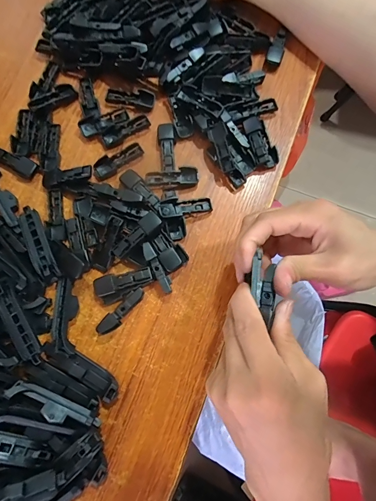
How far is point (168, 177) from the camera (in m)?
0.288
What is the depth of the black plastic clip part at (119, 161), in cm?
29.9
